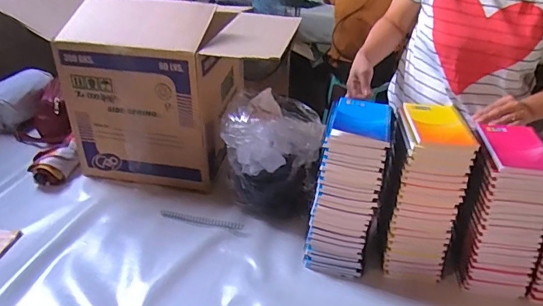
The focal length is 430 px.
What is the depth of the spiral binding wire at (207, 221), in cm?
81.8
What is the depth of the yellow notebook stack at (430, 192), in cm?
69.0
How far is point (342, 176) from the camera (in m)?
0.650
